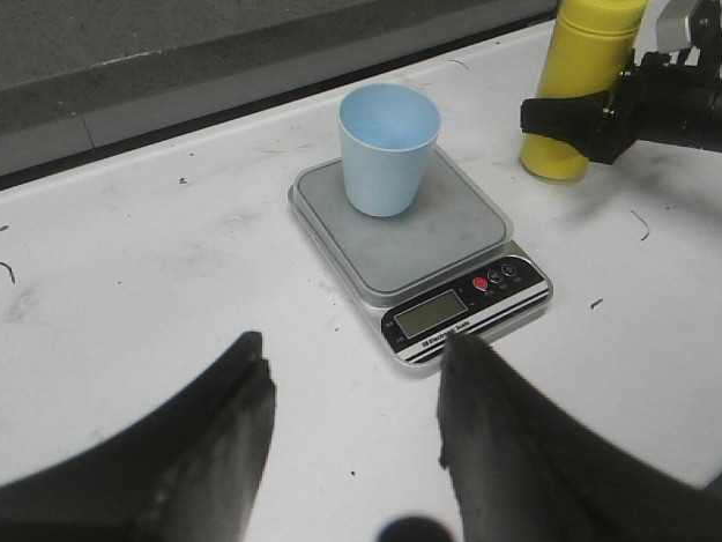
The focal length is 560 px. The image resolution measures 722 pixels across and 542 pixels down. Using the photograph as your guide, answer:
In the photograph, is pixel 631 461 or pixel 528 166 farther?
pixel 528 166

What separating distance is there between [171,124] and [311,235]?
200 mm

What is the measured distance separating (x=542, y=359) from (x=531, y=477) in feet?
1.207

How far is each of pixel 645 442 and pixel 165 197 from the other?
423 mm

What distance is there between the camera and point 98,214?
1.594ft

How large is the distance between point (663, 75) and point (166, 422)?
1.516 ft

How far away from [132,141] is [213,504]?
0.518 metres

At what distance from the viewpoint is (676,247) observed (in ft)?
1.650

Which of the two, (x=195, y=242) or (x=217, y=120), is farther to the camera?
(x=217, y=120)

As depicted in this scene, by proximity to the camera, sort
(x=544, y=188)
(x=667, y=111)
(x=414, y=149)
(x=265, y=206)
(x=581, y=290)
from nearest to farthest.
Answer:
(x=414, y=149), (x=667, y=111), (x=581, y=290), (x=265, y=206), (x=544, y=188)

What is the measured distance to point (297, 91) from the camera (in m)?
0.600

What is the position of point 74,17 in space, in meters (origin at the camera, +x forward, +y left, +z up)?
(0.492, 0.252, 0.222)

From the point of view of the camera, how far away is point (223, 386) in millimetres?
94

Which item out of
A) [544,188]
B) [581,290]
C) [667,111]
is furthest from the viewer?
[544,188]

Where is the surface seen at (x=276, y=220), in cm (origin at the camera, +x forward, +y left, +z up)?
(49.4, 7.4, 4.5)

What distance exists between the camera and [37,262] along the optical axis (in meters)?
0.452

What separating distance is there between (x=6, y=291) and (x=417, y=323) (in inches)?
12.23

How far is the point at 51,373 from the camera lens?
1.304 ft

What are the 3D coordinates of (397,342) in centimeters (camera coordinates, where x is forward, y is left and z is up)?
(40.3, -2.6, -5.0)

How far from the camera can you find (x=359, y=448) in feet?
1.244

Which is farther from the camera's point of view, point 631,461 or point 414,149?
point 414,149

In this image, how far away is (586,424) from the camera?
39.6 cm

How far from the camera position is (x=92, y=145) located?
1.705ft
